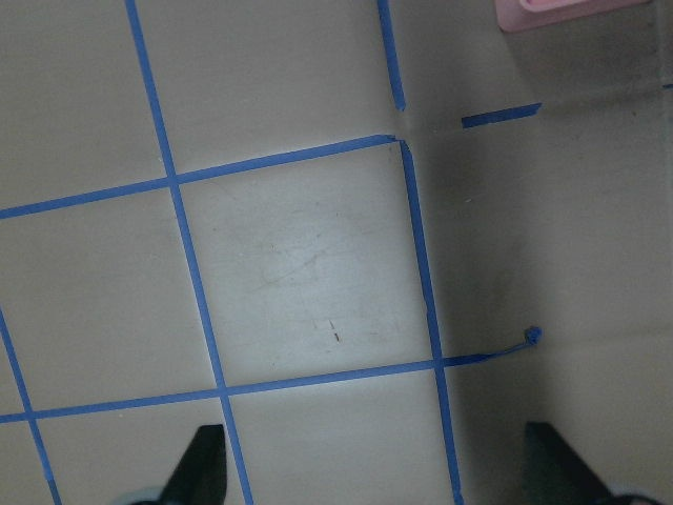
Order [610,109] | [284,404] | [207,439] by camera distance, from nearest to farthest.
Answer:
[207,439]
[610,109]
[284,404]

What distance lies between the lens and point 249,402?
1.772ft

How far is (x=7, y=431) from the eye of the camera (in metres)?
0.576

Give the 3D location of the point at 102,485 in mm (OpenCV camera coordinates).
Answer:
(-282, 275, 579)

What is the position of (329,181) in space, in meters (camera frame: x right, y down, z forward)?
(-0.010, -0.073, 0.485)

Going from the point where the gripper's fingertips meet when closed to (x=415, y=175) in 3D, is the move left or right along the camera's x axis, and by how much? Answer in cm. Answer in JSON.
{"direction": "right", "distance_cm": 6.2}

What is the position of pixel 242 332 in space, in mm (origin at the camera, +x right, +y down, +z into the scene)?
(-104, 84, 525)

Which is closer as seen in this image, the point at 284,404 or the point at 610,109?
the point at 610,109

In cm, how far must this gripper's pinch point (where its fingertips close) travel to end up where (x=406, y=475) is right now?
42.7

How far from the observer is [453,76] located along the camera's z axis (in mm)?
455

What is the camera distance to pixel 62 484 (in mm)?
584

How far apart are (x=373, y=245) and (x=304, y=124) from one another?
0.452 ft

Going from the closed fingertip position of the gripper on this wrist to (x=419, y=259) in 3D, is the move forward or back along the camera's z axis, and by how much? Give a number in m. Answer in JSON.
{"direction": "forward", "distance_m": 0.332}

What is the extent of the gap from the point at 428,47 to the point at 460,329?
277 mm

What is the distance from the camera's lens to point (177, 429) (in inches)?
21.86

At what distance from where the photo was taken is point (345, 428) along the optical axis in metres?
0.536

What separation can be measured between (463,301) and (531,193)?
0.125 meters

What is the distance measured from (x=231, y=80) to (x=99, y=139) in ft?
0.497

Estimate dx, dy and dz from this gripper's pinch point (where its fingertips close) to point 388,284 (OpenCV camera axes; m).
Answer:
(0.038, -0.027, 0.340)

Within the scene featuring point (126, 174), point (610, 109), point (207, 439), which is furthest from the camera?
point (126, 174)

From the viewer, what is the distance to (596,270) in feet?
1.567

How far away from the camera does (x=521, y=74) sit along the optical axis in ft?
1.473

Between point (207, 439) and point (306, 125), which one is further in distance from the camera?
point (306, 125)

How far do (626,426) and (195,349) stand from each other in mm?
463

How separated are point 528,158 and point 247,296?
31.2cm

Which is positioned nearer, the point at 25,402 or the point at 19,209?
the point at 19,209

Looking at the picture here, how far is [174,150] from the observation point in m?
0.493
